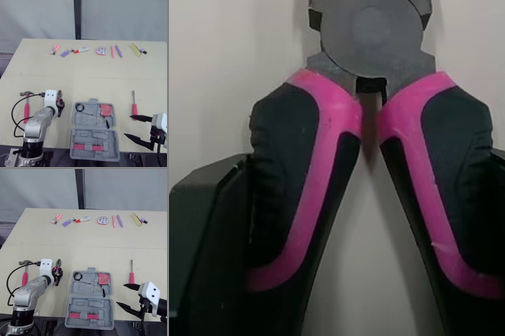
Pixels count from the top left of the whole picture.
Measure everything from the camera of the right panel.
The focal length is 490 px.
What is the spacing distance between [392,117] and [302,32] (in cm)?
4.1

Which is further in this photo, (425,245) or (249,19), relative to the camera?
(249,19)

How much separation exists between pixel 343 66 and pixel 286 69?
22 millimetres

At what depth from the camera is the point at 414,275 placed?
0.334ft

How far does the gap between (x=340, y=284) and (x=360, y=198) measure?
0.72 inches

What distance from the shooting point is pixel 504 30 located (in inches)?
4.70

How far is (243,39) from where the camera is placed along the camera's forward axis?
4.70 inches

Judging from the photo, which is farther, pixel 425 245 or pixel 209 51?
pixel 209 51

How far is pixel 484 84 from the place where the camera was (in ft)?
0.377

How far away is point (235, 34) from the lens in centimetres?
12.0

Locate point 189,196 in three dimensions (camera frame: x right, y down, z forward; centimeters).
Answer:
(-2.3, 0.4, 7.4)

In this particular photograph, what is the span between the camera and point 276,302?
0.086 metres

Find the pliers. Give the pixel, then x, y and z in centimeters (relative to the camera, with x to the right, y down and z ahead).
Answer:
(368, 40), at (0.6, -2.7, 10.0)

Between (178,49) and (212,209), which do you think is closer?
(212,209)

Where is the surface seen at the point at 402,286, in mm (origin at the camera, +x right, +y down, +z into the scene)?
(13, 24, 101)

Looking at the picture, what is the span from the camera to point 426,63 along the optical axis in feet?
0.325

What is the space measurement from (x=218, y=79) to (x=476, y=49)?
6.4cm

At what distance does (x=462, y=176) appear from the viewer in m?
0.088
